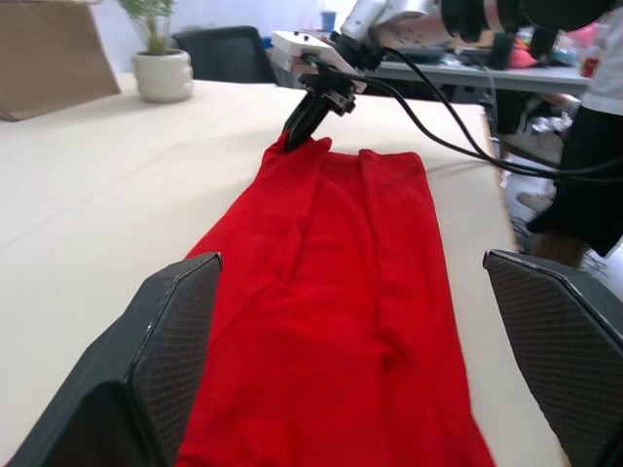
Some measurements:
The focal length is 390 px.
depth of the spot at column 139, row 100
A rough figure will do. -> 73 centimeters
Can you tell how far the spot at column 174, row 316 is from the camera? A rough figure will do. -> 7 centimeters
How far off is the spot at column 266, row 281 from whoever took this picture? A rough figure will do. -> 26 centimeters
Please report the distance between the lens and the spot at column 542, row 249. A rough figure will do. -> 92 centimeters
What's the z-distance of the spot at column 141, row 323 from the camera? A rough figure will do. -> 6 centimeters
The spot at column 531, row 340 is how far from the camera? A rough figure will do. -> 8 centimeters
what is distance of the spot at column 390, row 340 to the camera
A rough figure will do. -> 22 centimeters
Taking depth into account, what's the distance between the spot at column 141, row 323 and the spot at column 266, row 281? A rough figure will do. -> 20 centimeters
